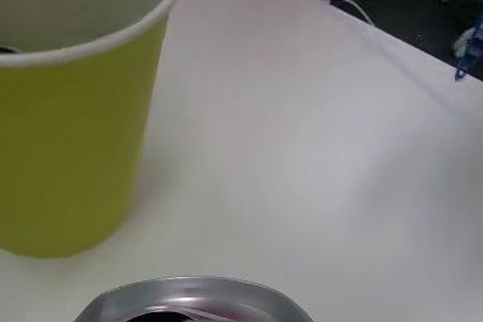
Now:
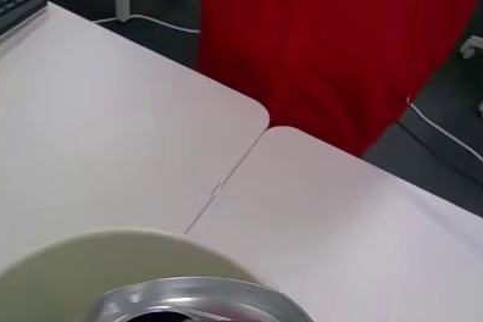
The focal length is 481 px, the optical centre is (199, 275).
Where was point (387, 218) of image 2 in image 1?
[317, 34]
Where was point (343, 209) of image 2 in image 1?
[276, 22]
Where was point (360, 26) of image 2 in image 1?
out of view
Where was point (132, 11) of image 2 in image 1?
out of view
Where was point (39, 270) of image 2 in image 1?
out of view
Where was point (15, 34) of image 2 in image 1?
out of view
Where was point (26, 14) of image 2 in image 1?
out of view
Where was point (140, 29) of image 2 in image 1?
out of view
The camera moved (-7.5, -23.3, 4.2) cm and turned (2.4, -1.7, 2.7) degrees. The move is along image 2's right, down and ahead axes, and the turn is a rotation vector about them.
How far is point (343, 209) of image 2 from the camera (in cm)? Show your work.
Match in image 1: (276, 22)
Lens distortion: small
Without the rotation = (276, 22) rotated by (-2.4, 1.7, -2.7) degrees = (278, 42)
Parallax in y = 42 − 209 = -167 px
Pixels from centre = 42 − 275 = -233 px
Depth = (focal length × move down − pixels from centre × move ahead) / parallax = (481 × (-23.3) − (-233) × 4.2) / (-167) = (-11207.3 − (-978.6)) / (-167) = -10228.7 / (-167) = 61.2 cm
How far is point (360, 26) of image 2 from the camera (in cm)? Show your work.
Match in image 1: out of view, so can't triangulate
Depth ≈ 60.9 cm
